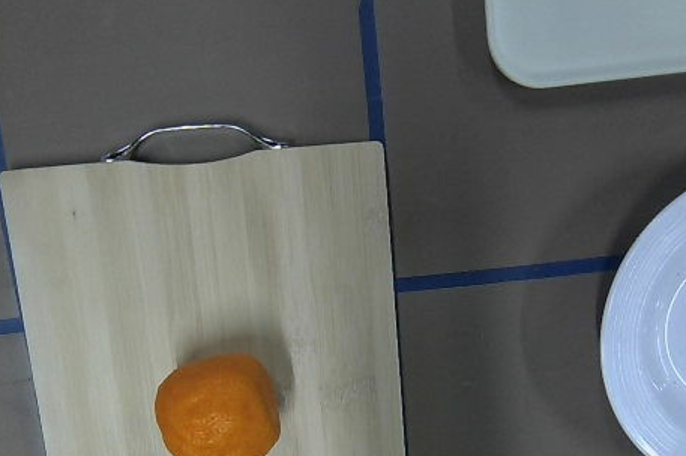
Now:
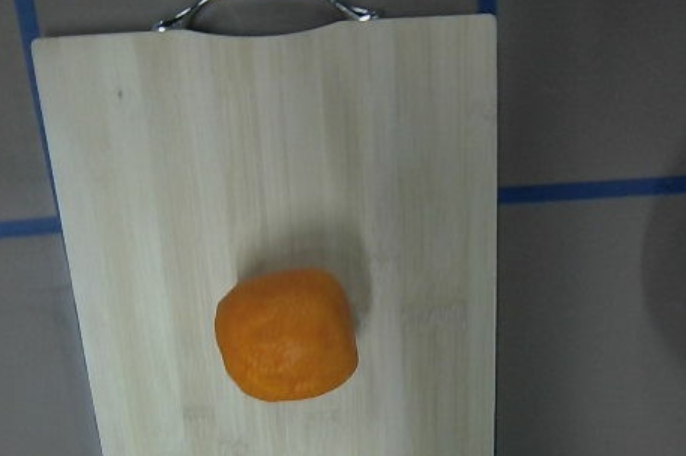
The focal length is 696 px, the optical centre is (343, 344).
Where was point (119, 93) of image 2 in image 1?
[72, 214]
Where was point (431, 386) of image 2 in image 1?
[351, 452]
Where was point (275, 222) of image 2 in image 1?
[208, 316]
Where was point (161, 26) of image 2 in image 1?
[108, 158]
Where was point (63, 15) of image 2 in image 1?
[26, 153]
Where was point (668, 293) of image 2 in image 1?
[548, 362]
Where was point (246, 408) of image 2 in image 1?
out of view
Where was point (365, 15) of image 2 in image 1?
[277, 145]
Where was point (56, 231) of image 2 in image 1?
[19, 331]
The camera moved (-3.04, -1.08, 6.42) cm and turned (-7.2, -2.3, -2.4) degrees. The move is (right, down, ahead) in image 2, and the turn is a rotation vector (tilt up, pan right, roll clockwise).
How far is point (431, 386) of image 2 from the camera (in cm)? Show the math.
Same point in image 1: (351, 452)
Lens distortion: small
Corrected for the turn = (351, 452) rotated by (7.2, 2.3, 2.4) degrees = (376, 365)
Disparity in x = 376 - 431 = -55 px
Pixels from centre = 376 - 343 = 33 px
Depth = (focal length * move right - pixels from centre * move ahead) / disparity = (696 * (-3.04) - 33 * 6.42) / (-55) = (-2115.84 - 211.86) / (-55) = -2327.7 / (-55) = 42.3 cm
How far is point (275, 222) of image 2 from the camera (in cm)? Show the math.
Same point in image 1: (208, 316)
Lens distortion: small
Corrected for the turn = (208, 316) rotated by (7.2, 2.3, 2.4) degrees = (238, 223)
Disparity in x = 238 - 275 = -37 px
Pixels from centre = 238 - 343 = -105 px
Depth = (focal length * move right - pixels from centre * move ahead) / disparity = (696 * (-3.04) - (-105) * 6.42) / (-37) = (-2115.84 - (-674.1)) / (-37) = -1441.74 / (-37) = 39.0 cm
